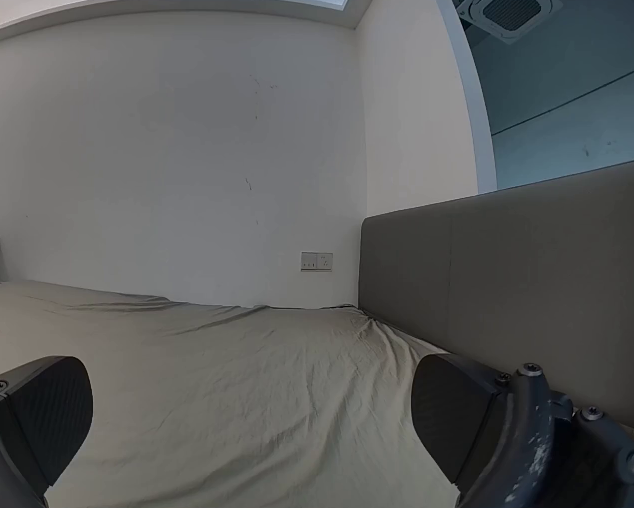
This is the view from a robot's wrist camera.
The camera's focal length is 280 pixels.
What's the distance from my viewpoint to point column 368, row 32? 1.45m
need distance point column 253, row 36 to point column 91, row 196 1.41m
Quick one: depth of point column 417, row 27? 1.00m
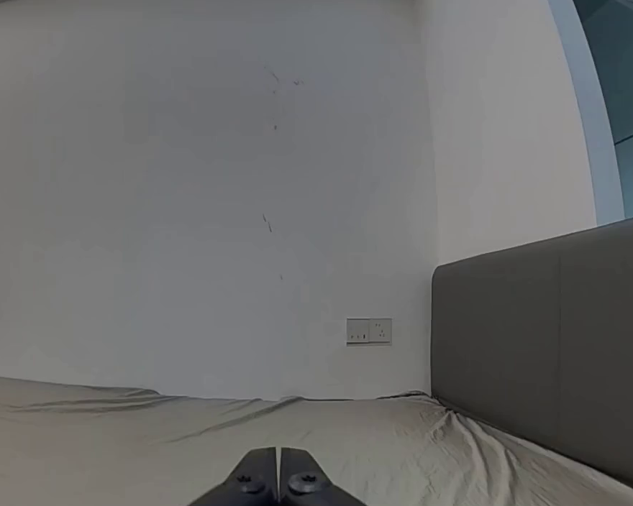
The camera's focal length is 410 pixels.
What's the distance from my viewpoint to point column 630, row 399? 0.58m
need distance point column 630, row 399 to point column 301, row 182 1.29m
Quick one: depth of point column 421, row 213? 1.62m
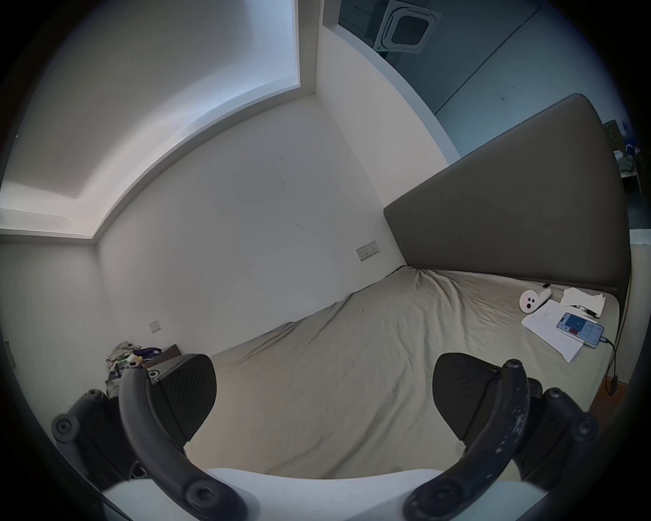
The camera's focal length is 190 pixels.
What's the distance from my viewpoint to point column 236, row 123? 1.39m
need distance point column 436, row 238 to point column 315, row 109 1.57m
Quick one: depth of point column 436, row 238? 0.93m
